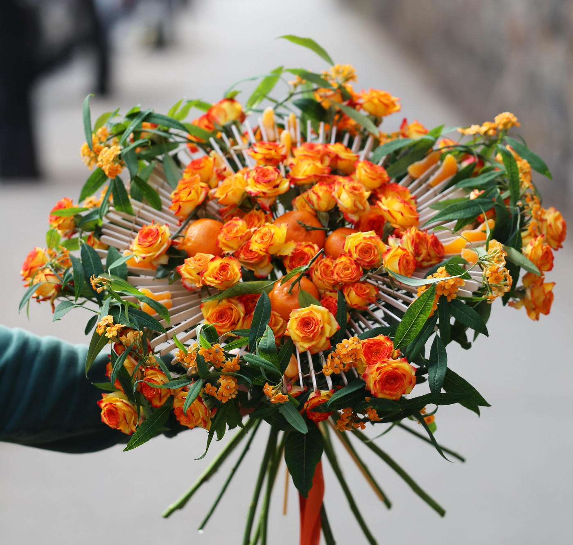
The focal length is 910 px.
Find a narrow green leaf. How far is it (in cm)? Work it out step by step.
Position in the image: (303, 457)
Edges: (299, 415), (300, 494)
Apparent size = √((300 − 299)² + (494 − 415)²) = 79 px
Physical size ≈ 7.9 cm
Depth = focal length × physical size / apparent size = 910 × 7.9 / 79 = 91.0 cm
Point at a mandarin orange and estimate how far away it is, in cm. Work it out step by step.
Position in the image: (299, 230)
Edges: (279, 216), (323, 239)
Apparent size = √((323 − 279)² + (239 − 216)²) = 50 px
Physical size ≈ 5.5 cm
Depth = focal length × physical size / apparent size = 910 × 5.5 / 50 = 100.1 cm
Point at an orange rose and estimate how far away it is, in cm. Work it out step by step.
Position in the image: (390, 379)
Edges: (364, 380), (415, 376)
Apparent size = √((415 − 364)² + (380 − 376)²) = 51 px
Physical size ≈ 4.9 cm
Depth = focal length × physical size / apparent size = 910 × 4.9 / 51 = 87.4 cm
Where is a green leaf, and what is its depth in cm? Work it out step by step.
Position in the image: (243, 290)
Edges: (203, 300), (274, 282)
Apparent size = √((274 − 203)² + (300 − 282)²) = 73 px
Physical size ≈ 7.4 cm
Depth = focal length × physical size / apparent size = 910 × 7.4 / 73 = 92.2 cm
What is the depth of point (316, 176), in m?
1.005
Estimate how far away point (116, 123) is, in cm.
106.1
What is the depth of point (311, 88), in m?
1.142
